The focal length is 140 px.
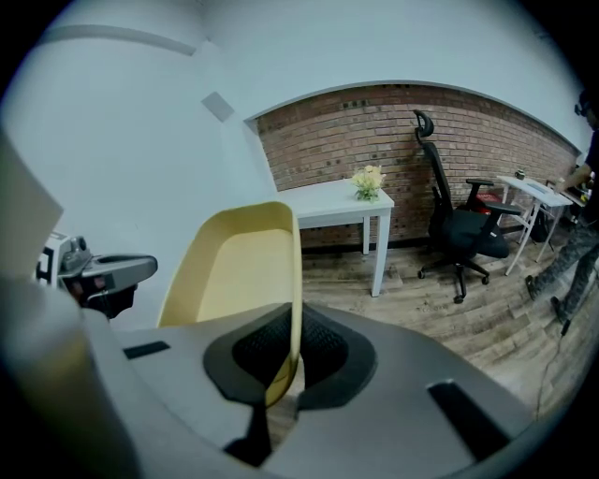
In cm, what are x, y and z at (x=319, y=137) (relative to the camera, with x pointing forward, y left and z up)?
(96.4, -15.8, 77.5)

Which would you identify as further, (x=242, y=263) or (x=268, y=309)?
(x=242, y=263)

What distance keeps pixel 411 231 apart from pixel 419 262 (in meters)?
0.311

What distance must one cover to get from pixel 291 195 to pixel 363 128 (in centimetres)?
75.7

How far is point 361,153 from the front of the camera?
0.953m

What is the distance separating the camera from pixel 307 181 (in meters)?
1.183

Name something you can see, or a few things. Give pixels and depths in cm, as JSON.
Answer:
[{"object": "thin yellow wall", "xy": [295, 319], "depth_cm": 9.3}, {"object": "table", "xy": [337, 210], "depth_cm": 63.9}]

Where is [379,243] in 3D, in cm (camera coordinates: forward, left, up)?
(70.5, -43.3, -3.4)

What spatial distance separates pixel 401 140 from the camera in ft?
2.661

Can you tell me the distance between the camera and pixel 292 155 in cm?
108.8

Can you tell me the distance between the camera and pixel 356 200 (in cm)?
65.2

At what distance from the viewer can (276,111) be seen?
90.4 cm

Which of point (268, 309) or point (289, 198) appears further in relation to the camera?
point (289, 198)

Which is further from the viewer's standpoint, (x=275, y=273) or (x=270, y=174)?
(x=270, y=174)

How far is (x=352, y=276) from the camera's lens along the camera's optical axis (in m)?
1.188

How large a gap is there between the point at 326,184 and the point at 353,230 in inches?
20.86

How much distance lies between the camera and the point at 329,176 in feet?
3.645

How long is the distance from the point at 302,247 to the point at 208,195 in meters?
1.074
